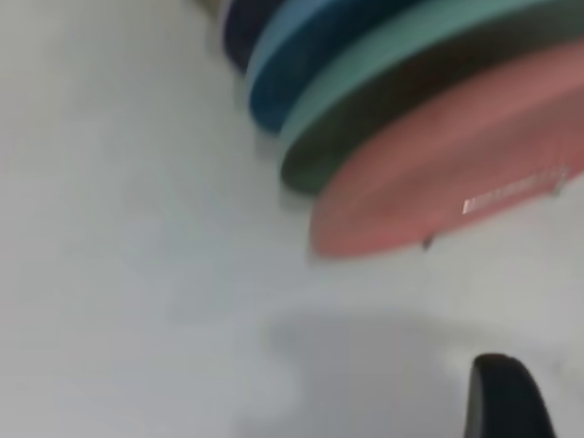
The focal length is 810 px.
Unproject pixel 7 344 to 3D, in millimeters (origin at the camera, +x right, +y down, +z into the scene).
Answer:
(-177, 78, 516)

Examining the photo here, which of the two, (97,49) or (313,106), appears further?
(97,49)

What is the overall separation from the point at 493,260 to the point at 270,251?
0.135m

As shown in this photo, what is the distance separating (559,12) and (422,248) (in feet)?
0.603

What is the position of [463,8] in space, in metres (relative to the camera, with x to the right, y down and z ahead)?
(0.066, -0.081, 0.313)

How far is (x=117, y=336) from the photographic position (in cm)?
50.7

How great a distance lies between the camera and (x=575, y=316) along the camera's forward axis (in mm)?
472

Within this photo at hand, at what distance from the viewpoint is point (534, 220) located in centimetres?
48.1

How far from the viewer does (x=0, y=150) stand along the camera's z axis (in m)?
0.532

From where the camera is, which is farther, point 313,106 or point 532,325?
point 532,325

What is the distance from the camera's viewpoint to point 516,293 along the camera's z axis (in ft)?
1.568

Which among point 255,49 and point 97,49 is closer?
point 255,49

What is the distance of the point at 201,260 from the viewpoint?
50.6cm

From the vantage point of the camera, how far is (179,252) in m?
0.508

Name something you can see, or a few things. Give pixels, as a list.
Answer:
- pink plate [514, 147]

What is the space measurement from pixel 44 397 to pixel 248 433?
0.129 meters

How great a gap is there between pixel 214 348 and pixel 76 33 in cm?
22.1

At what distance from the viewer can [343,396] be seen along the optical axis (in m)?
0.485
